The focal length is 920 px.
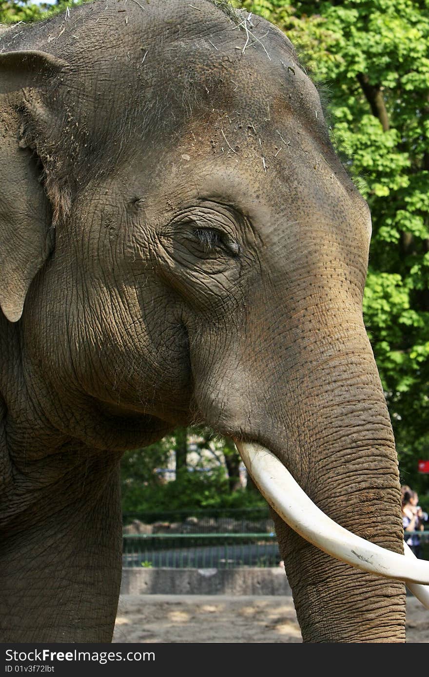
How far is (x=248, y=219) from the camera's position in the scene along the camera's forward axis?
2836 millimetres

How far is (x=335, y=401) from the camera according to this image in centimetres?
260

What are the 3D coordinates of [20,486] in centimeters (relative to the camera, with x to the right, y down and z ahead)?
(-79, 60, 374)

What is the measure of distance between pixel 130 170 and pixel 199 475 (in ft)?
70.2

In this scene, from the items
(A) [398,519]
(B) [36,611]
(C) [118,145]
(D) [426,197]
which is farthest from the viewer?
(D) [426,197]

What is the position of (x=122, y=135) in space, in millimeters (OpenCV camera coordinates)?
(-309, -682, 3090)

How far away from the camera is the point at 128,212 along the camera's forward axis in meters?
3.01

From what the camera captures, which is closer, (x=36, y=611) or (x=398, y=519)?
(x=398, y=519)

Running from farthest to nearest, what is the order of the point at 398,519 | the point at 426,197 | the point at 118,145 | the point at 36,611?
the point at 426,197, the point at 36,611, the point at 118,145, the point at 398,519

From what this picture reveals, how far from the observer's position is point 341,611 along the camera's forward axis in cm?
260

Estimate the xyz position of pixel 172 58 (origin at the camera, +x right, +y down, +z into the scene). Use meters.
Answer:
(-0.14, -0.95, 3.12)

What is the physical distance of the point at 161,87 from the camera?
3.09 m

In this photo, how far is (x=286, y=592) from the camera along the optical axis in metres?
11.8

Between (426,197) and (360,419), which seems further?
(426,197)

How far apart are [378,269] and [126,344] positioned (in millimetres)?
15764

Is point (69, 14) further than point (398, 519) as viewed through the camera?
Yes

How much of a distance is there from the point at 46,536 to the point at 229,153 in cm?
194

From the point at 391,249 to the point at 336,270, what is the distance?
51.2 ft

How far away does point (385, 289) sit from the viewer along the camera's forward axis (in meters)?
16.3

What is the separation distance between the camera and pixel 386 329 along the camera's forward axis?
55.8ft

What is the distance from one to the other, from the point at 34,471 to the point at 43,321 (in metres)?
0.77

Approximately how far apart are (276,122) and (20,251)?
0.98m
